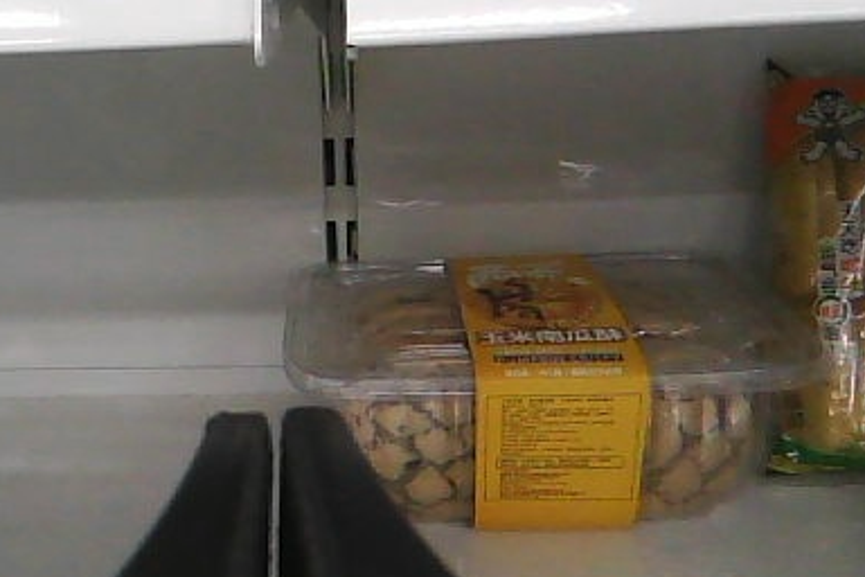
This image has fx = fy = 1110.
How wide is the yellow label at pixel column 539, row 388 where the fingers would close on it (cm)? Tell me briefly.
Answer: Probably around 7.3cm.
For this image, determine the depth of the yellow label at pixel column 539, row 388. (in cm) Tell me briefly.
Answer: Close to 48.0cm.
